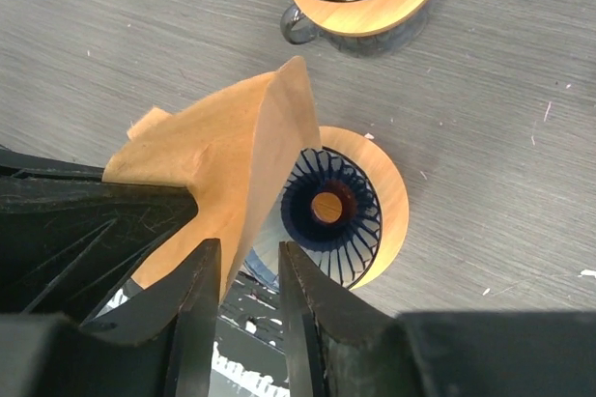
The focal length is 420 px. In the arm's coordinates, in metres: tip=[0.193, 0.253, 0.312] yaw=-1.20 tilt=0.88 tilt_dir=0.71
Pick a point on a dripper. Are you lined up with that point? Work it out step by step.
Dripper: at (339, 209)
Going straight down, the gripper lands at: (339, 211)
Offset right in the picture ≈ -0.001 m
Offset up in the picture ≈ 0.001 m
Picture right, in the arm's axes = (cos(yaw), sin(yaw)) = (cos(-1.20), sin(-1.20)) = (0.362, -0.932)
Picture up, in the arm's axes = (-sin(yaw), cos(yaw)) = (0.932, 0.362)
Move = offset right · picture right + offset up · picture up = -0.001 · (0.362, -0.932) + 0.001 · (0.932, 0.362) = (0.001, 0.001) m
Target = tip + move = (0.193, 0.253) + (0.001, 0.001) = (0.194, 0.254) m
Length of the move = √(0.001² + 0.001²) = 0.001 m
Lined up (within 0.02 m)? 0.001 < 0.02, so yes
